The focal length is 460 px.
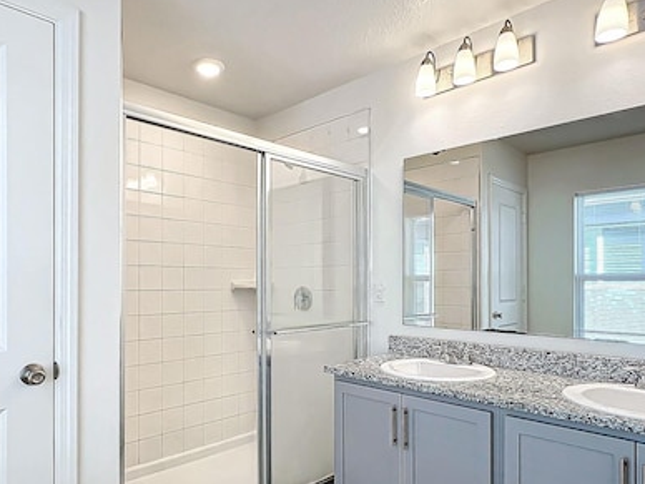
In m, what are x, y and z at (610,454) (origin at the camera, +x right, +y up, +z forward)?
(0.85, -0.64, 1.39)

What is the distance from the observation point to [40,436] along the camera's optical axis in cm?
132

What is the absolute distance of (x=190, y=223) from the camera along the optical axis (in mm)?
3047

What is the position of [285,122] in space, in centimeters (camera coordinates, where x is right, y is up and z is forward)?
(-27, 80, 325)

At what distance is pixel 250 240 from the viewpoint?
11.2 feet

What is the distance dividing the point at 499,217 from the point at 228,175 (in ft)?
6.20

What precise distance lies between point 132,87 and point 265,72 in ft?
2.59

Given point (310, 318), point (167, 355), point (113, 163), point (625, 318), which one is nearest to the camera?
point (113, 163)

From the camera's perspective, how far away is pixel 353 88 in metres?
2.84

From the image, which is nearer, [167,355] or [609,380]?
[609,380]

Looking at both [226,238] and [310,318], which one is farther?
[226,238]

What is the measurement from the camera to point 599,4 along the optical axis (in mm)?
1991

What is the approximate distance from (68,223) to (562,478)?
1776 mm

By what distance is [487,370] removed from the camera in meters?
2.05

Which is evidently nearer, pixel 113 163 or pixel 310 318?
pixel 113 163

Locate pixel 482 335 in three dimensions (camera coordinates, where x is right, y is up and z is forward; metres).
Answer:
(0.75, -0.46, 2.22)

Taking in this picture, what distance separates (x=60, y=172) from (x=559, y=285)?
77.6 inches

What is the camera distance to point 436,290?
94.8 inches

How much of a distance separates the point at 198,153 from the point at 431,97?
1545mm

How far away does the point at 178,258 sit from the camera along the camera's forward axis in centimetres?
297

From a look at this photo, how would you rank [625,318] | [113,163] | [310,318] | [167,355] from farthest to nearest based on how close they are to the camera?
[167,355] > [310,318] > [625,318] > [113,163]

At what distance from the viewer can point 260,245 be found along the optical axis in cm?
223

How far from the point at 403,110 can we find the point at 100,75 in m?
1.57
